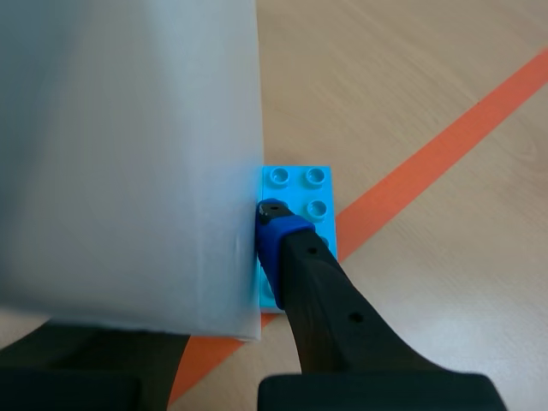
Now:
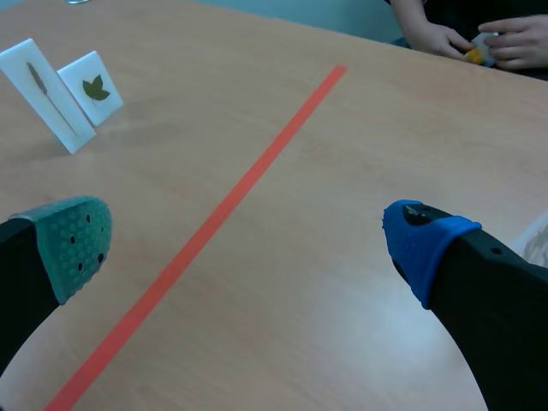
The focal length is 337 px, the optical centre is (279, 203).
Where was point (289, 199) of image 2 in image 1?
[479, 273]
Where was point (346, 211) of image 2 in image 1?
out of view
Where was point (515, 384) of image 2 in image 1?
on the gripper
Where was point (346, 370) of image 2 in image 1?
out of view
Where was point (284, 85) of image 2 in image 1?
[485, 21]
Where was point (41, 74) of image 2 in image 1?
out of view
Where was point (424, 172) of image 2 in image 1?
out of view
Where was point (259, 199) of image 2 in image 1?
[413, 246]
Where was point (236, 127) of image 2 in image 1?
[386, 68]
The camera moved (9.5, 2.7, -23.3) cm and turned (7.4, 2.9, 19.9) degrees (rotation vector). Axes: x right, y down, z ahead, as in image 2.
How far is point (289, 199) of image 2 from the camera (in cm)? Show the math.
Match in image 1: (479, 273)
Lens distortion: small
With the camera's turn undone = (479, 273) rotated by (-7.4, -2.9, -19.9) degrees = (480, 246)
Shift in x = 480 − 289 = 191 px
Pixels from centre = 480 − 279 = 201 px
Depth = (focal length × move right − pixels from centre × move ahead) ÷ shift = (337 × 9.5 − 201 × (-23.3)) ÷ 191 = (3201.5 − (-4683.3)) ÷ 191 = 7884.8 ÷ 191 = 41.3 cm
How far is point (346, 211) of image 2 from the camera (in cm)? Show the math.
Match in image 1: out of view, so can't triangulate
Depth ≈ 39.7 cm
